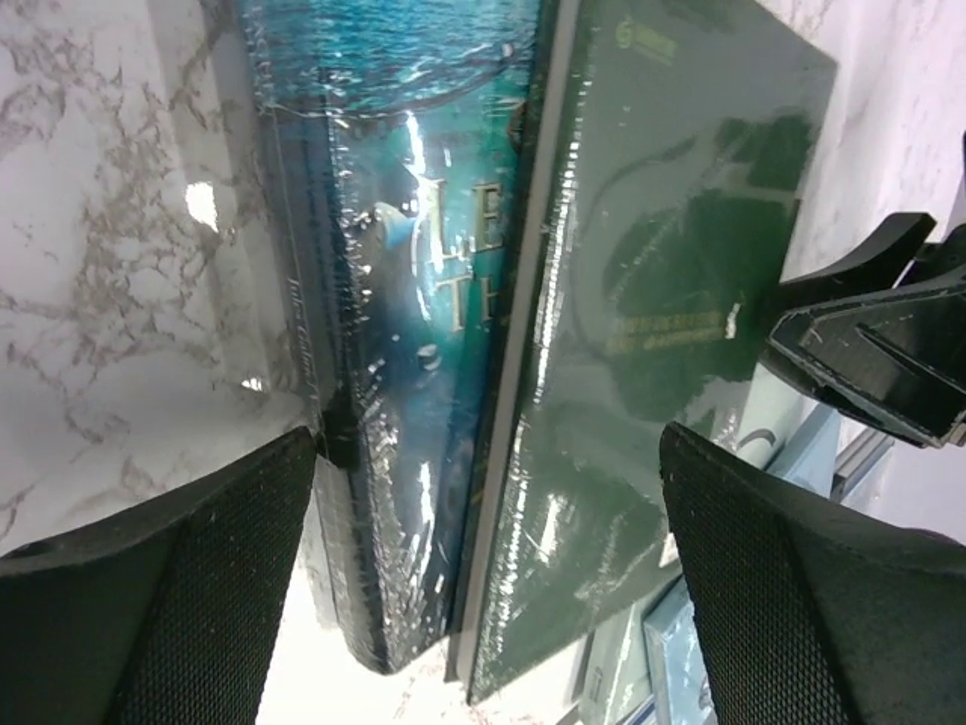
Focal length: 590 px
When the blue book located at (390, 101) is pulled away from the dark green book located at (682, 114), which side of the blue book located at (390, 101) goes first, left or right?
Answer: Left
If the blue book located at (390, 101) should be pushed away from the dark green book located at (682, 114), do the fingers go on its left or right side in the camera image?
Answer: Right
